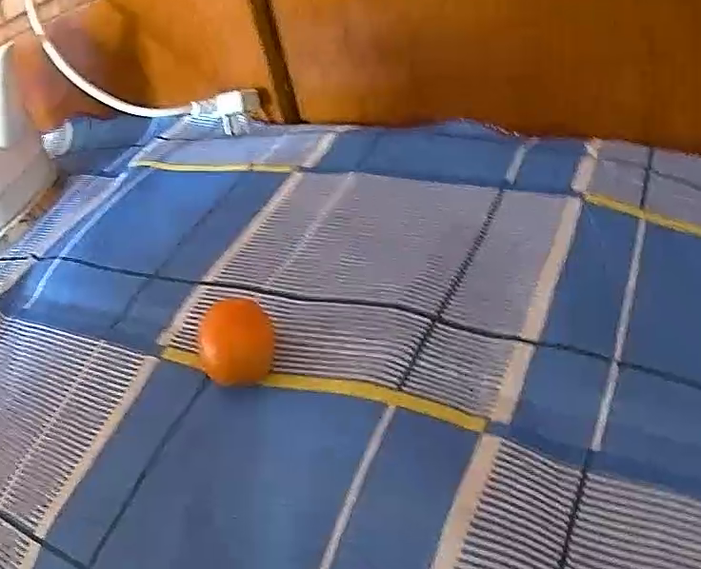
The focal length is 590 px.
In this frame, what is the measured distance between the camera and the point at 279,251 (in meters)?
0.320

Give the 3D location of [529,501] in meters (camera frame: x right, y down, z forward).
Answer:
(0.061, 0.073, 0.182)

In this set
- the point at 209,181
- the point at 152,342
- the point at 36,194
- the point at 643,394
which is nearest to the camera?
the point at 643,394

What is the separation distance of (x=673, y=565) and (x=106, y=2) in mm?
566

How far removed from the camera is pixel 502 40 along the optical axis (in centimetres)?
35.5

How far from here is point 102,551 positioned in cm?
20.7

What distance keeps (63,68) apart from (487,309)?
1.207 ft

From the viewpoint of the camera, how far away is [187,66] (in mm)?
472

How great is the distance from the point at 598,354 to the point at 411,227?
0.124 metres

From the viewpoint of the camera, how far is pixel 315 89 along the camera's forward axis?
0.444 m

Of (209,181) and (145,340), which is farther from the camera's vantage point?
(209,181)

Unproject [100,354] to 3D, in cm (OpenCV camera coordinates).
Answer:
(-13.4, 2.9, 29.2)

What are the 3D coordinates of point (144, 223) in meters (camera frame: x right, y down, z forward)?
(-0.139, -0.047, 0.379)

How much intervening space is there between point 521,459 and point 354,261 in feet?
0.455

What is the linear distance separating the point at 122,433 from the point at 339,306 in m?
0.117

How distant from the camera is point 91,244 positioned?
375 millimetres

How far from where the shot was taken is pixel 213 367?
0.806ft

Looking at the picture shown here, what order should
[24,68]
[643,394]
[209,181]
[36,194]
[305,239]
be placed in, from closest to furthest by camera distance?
[643,394] → [305,239] → [209,181] → [36,194] → [24,68]

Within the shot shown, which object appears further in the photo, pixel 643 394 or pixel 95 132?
pixel 95 132

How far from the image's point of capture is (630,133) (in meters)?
0.354

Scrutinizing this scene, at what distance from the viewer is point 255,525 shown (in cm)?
20.0

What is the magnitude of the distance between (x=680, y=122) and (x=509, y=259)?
0.177 m
